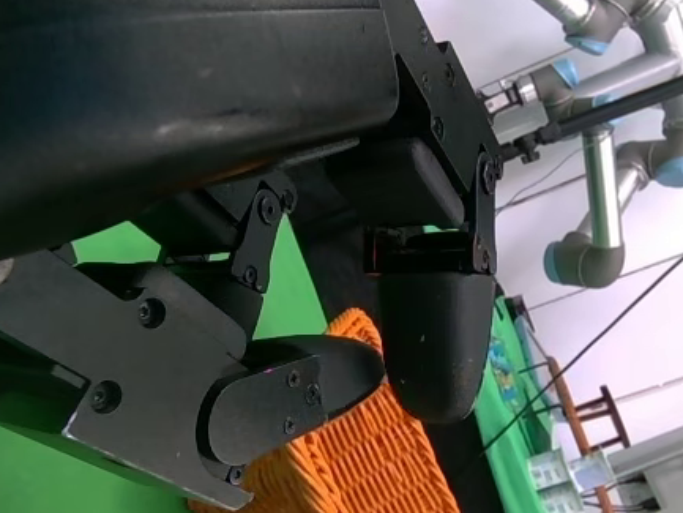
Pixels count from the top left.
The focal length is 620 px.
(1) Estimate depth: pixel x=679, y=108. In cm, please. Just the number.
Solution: 153.7
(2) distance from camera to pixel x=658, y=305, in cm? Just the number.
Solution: 193.0
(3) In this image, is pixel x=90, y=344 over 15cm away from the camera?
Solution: nope
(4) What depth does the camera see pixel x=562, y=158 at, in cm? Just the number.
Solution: 190.7
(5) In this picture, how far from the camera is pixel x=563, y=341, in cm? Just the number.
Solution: 208.8
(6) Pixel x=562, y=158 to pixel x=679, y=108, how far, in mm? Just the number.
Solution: 420
